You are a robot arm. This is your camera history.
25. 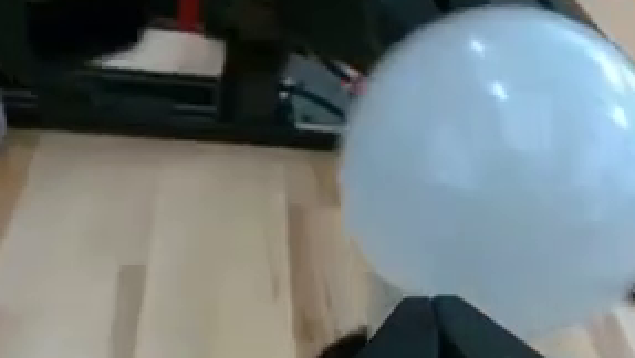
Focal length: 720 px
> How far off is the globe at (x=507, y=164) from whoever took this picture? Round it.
0.11 m
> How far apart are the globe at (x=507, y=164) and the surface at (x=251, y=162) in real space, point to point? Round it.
0.46 m
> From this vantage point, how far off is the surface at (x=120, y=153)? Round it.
0.55 m
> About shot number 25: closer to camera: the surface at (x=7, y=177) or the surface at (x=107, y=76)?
the surface at (x=7, y=177)
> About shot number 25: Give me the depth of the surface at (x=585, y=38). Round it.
0.12 m
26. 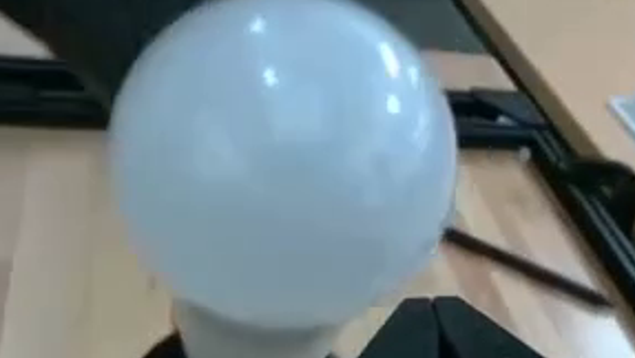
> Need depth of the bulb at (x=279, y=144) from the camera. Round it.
0.10 m
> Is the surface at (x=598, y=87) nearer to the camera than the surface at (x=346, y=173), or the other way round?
the surface at (x=346, y=173)
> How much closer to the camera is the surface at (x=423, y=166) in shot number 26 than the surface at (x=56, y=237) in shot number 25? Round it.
0.36 m
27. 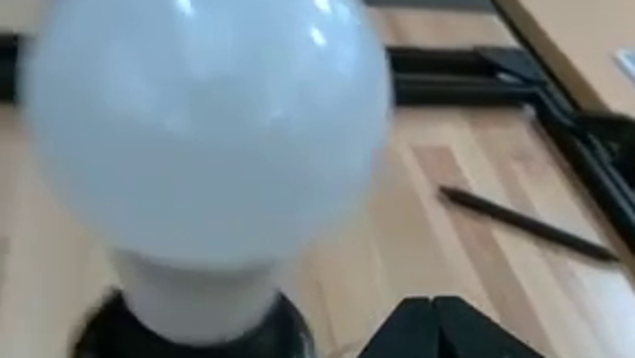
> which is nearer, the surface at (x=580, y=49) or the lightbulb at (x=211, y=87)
the lightbulb at (x=211, y=87)
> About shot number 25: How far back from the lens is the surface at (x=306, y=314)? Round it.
0.45 m
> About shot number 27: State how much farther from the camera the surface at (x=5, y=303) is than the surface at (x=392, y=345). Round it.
0.33 m
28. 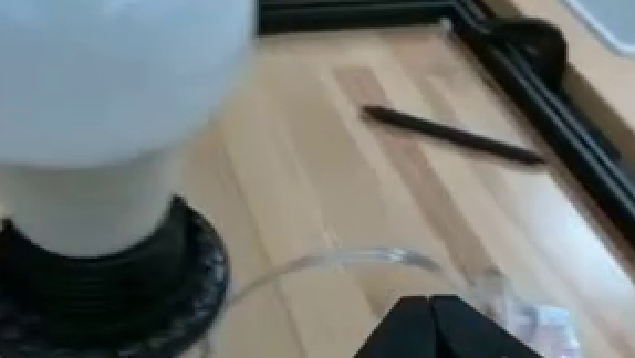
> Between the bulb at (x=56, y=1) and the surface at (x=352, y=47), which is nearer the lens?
the bulb at (x=56, y=1)
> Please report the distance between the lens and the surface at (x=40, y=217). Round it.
0.13 m
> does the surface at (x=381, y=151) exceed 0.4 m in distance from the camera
yes
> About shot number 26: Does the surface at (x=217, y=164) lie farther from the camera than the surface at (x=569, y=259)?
no
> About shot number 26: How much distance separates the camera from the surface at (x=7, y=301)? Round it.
0.42 m
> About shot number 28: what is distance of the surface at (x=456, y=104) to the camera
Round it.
0.56 m
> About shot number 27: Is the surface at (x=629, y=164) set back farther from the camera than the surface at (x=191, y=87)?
yes
